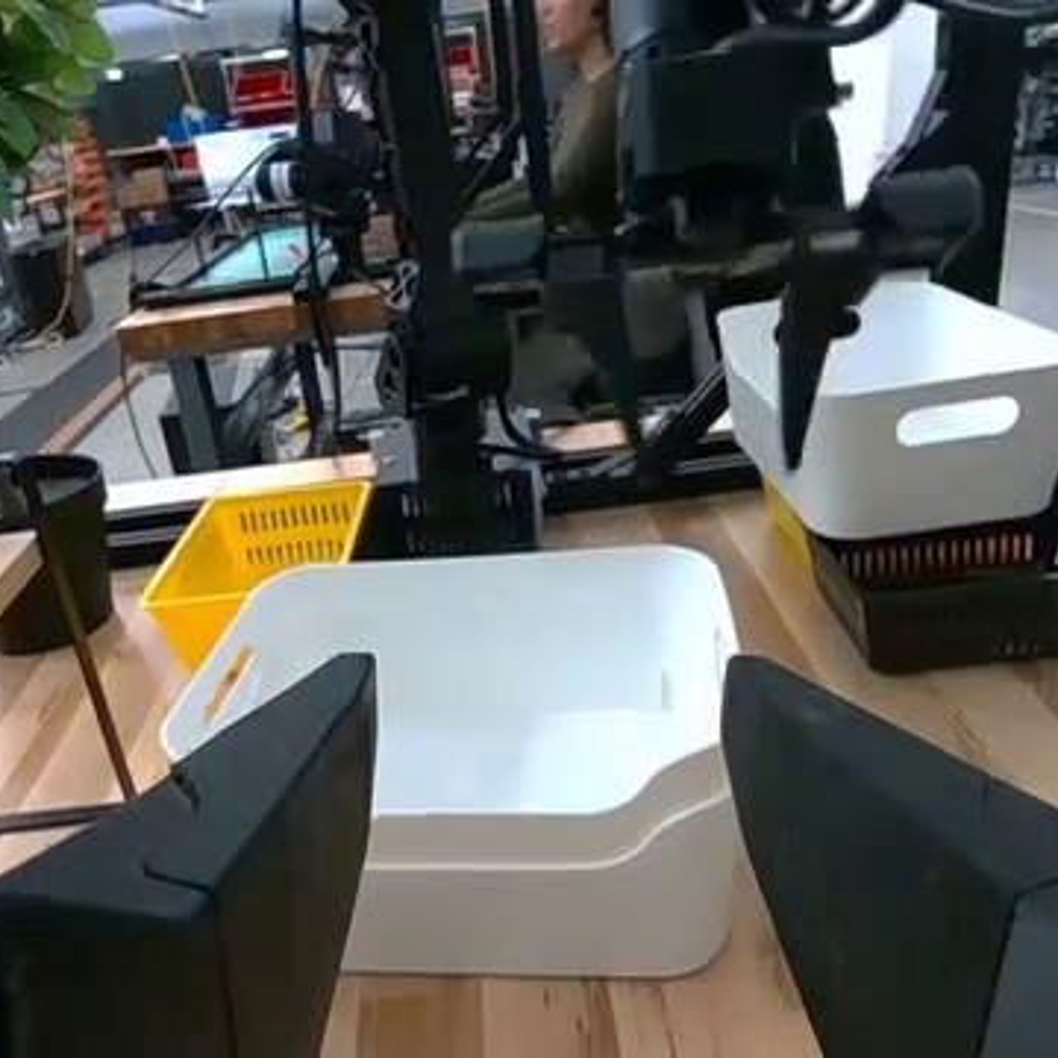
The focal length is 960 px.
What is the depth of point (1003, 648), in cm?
46.0
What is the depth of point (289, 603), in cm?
44.3
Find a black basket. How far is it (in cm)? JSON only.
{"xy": [445, 518], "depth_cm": 69.2}
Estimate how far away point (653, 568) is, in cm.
43.7
